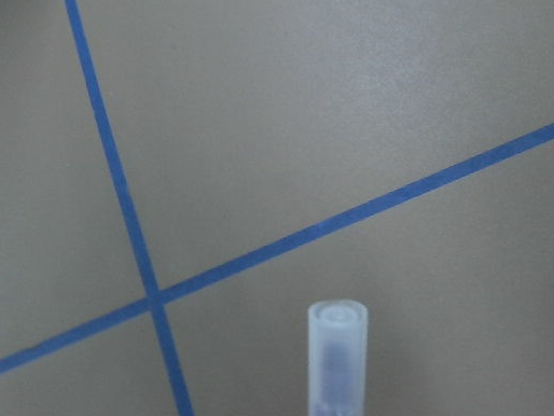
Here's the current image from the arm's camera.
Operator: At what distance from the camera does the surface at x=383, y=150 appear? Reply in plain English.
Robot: Seen from the camera, the surface at x=383, y=150 lies at a depth of 0.34 m.
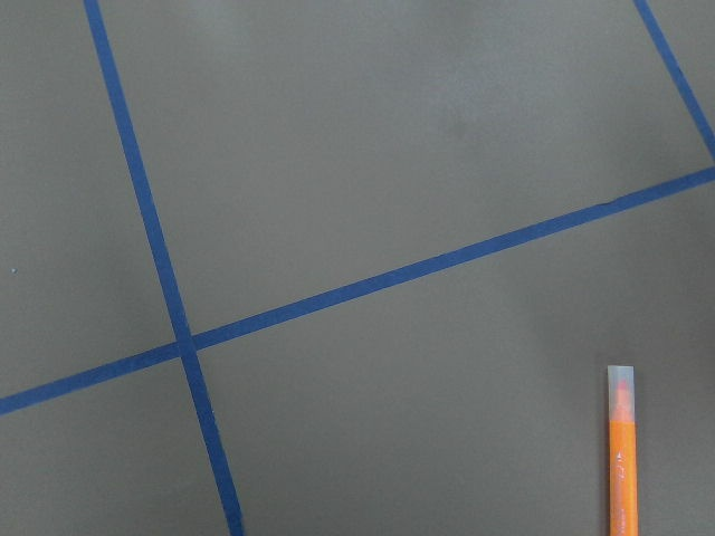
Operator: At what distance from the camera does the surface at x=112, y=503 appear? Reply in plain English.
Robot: Seen from the camera, the surface at x=112, y=503 lies at a depth of 0.32 m.
